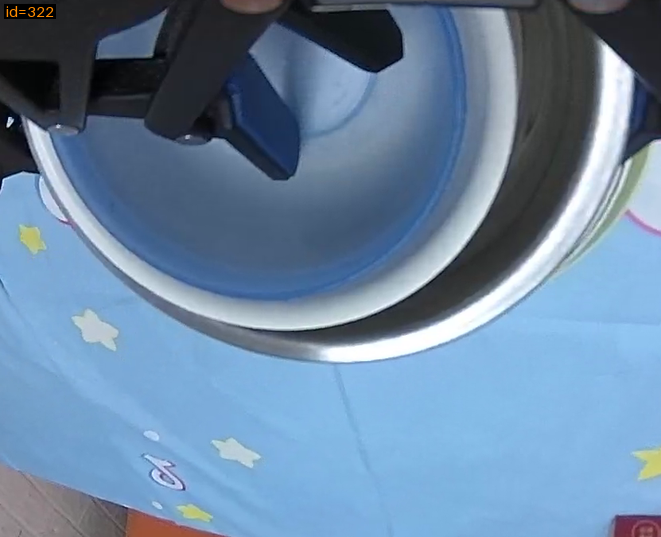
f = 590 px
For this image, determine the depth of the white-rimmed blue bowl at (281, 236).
0.153 metres.

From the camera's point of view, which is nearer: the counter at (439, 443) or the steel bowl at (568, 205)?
The steel bowl.

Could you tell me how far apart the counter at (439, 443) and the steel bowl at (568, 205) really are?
0.251 metres.

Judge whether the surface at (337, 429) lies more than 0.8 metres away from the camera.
No.

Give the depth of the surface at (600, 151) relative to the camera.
0.105 metres.

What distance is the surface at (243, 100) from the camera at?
0.117 metres.

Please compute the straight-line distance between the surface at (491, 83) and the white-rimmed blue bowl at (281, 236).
0.070 metres.

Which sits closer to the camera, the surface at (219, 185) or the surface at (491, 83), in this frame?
The surface at (491, 83).

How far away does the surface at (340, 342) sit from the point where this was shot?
0.157 metres.

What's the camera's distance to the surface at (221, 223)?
0.158 metres.

